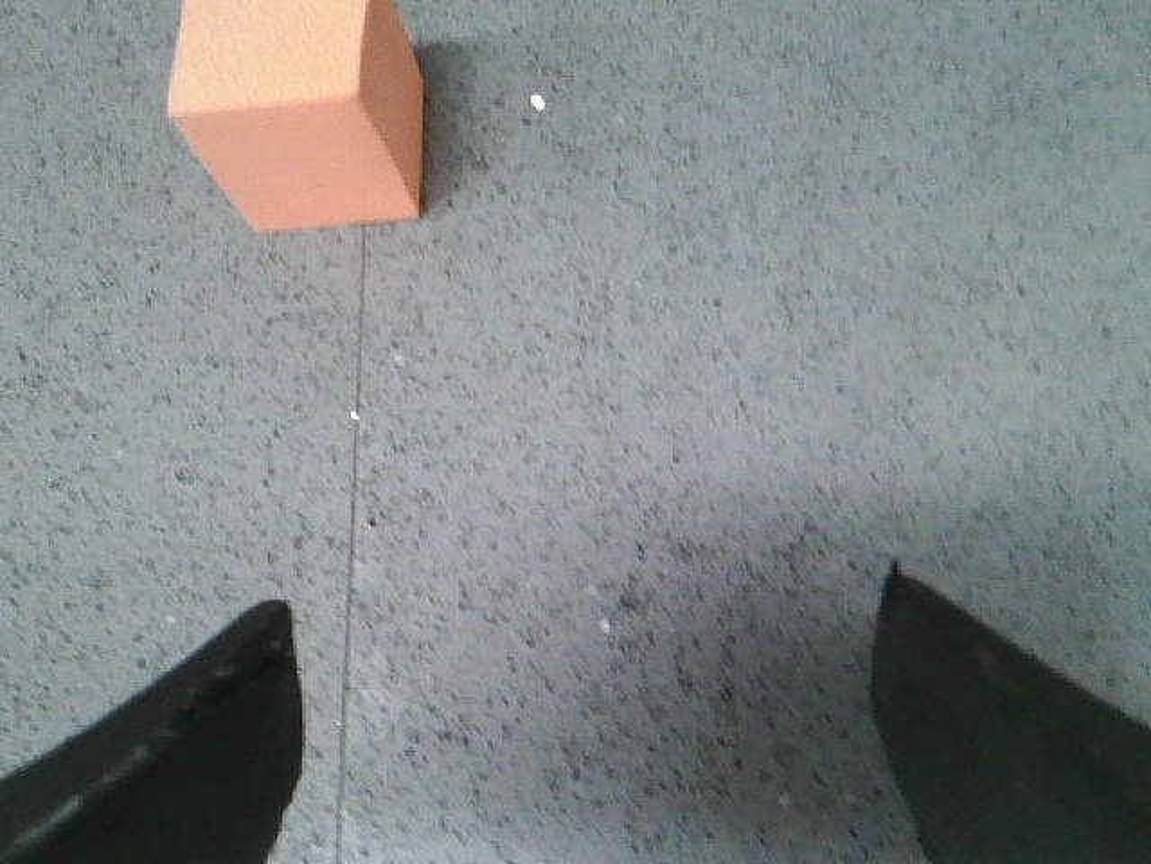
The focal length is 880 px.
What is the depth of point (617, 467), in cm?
27.3
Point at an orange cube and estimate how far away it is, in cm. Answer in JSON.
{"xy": [297, 94], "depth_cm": 26.2}
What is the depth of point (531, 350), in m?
0.291
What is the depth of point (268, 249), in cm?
31.7
